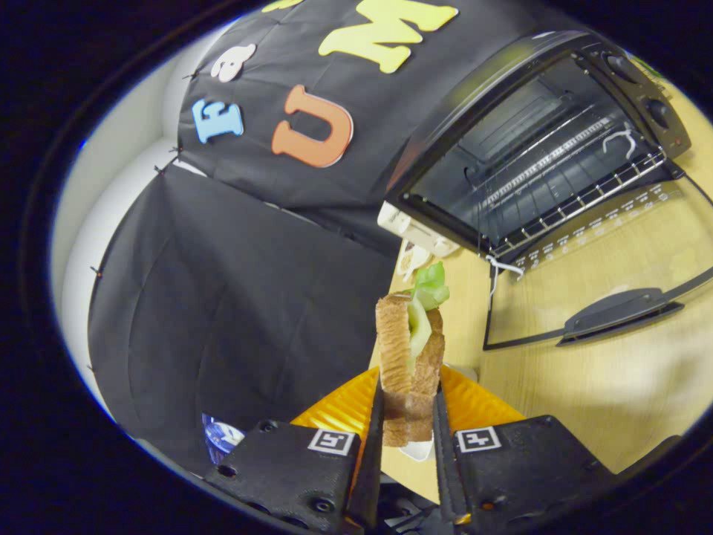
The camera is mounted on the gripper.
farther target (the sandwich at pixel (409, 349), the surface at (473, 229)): the surface at (473, 229)
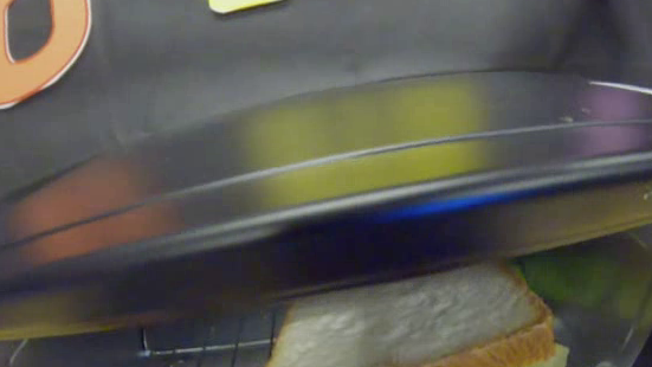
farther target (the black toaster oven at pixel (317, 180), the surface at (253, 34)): the surface at (253, 34)
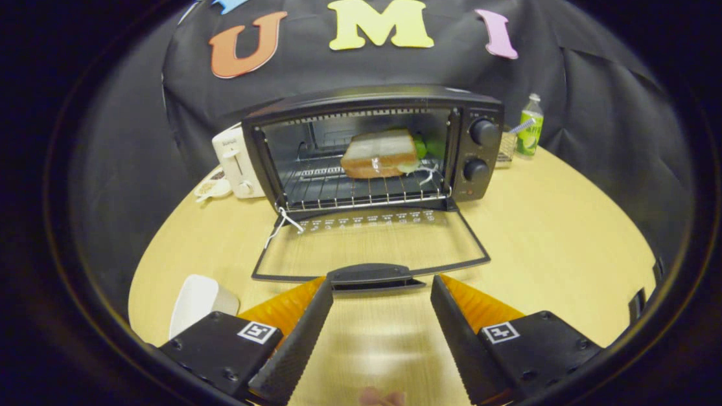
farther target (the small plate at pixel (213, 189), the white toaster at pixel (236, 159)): the small plate
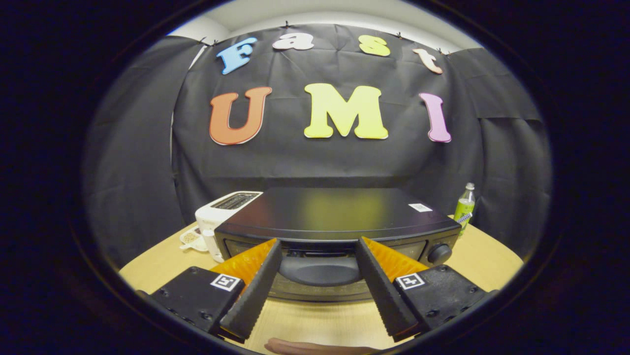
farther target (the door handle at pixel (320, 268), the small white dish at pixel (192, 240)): the small white dish
